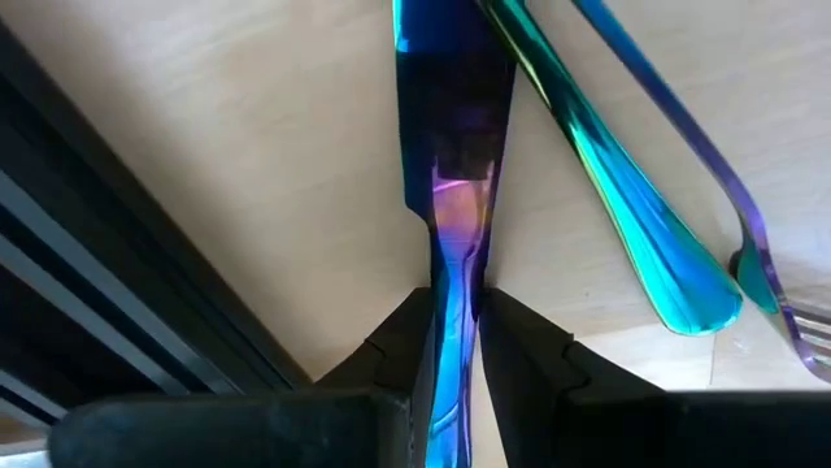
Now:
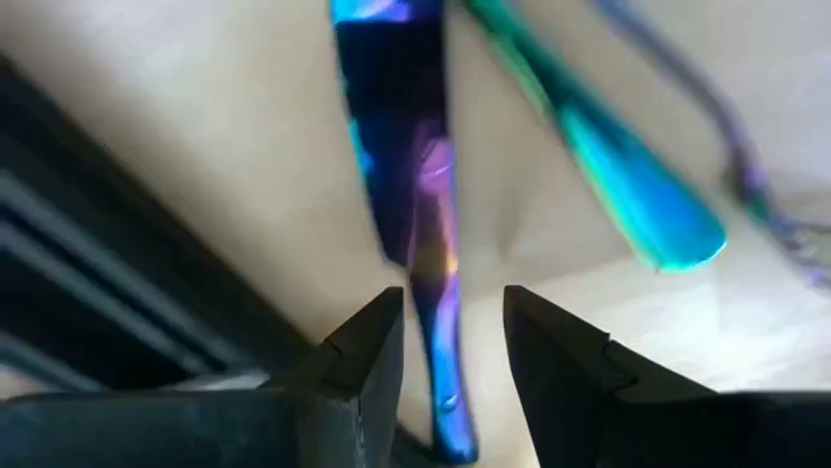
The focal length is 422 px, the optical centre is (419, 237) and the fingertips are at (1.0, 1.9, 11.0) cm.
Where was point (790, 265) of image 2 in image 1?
[786, 347]
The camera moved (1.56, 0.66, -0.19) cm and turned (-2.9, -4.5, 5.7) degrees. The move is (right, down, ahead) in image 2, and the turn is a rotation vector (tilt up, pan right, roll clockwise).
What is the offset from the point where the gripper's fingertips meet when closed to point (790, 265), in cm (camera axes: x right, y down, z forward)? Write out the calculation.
In image 1: (786, 347)
Lens distortion: small
Corrected for the turn = (786, 347) rotated by (2.9, 4.5, -5.7) degrees = (853, 291)
Parallax in x = 853 − 790 = 63 px
Pixels from centre = 853 − 419 = 434 px
Depth = (focal length × move right − pixels from centre × move ahead) / parallax = (422 × 1.56 − 434 × (-0.19)) / 63 = (658.32 − (-82.46)) / 63 = 740.78 / 63 = 11.8 cm
Right of the camera = (x − centre x) × depth / focal length = (790 − 419) × 11.8 / 422 = 10.4 cm
Down from the camera = (y − centre y) × depth / focal length = (265 − 237) × 11.8 / 422 = 0.8 cm
From the fingertips = (right, down, depth) − fingertips = (10.4, 0.8, 11.8) − (1.0, 1.9, 11.0) = (9.4, -1.1, 0.8) cm
Between the fingers? no
